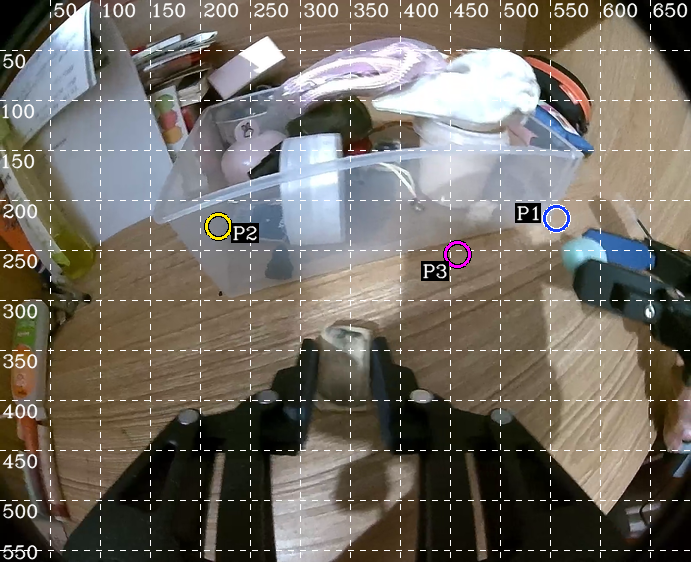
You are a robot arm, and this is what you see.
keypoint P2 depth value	10.2 cm
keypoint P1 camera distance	18.6 cm
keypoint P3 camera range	16.4 cm
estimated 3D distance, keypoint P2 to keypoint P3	14.2 cm
